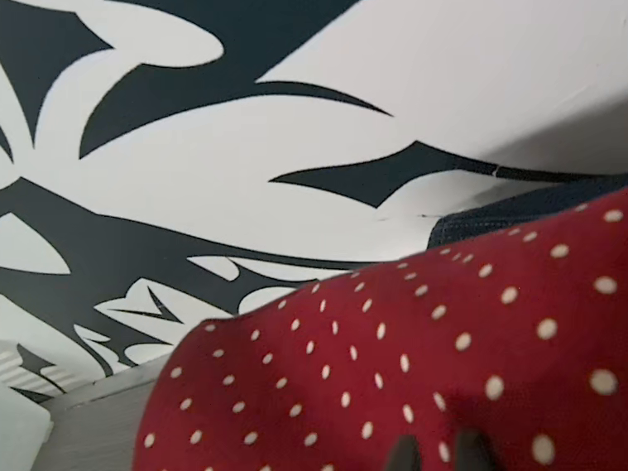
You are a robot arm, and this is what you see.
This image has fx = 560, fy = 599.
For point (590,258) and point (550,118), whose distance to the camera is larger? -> Point (550,118) is further away.
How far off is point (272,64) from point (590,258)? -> Looks like 18.3 centimetres.
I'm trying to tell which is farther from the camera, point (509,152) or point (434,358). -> Farther: point (509,152)
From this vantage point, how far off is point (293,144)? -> About 28.8 centimetres from the camera.
